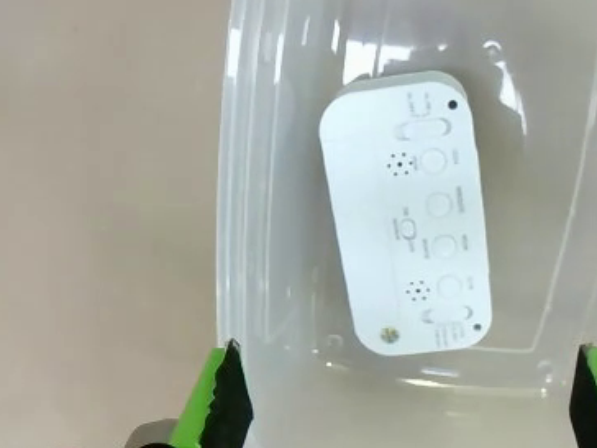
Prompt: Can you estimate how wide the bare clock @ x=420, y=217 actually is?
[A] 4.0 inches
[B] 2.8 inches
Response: B

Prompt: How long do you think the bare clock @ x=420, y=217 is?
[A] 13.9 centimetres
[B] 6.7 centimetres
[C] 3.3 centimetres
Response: A

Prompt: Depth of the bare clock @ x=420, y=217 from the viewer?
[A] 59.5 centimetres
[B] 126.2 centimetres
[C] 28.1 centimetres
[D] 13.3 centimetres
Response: C

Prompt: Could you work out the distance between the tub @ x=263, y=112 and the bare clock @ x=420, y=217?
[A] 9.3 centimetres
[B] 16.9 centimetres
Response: A

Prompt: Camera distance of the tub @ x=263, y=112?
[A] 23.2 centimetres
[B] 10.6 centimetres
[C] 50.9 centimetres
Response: A

